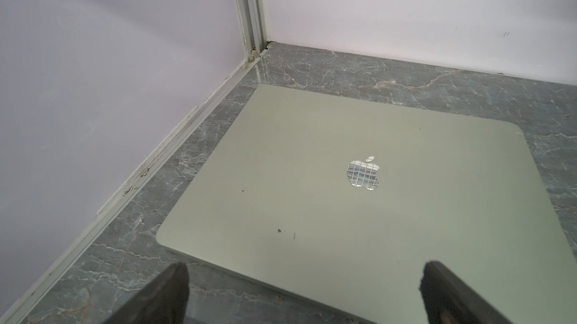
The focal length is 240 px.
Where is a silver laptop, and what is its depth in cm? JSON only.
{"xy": [338, 190], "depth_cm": 21.7}
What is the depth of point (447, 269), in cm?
8.7
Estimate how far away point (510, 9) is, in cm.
33.1
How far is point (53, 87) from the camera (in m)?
0.208
